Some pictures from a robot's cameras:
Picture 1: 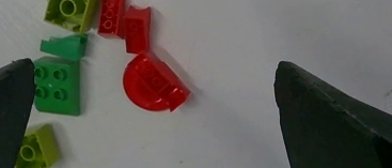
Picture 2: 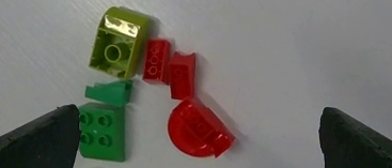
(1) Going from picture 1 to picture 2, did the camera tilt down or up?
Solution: Up
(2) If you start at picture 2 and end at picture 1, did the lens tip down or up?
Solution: Down
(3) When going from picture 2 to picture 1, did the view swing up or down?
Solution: Down
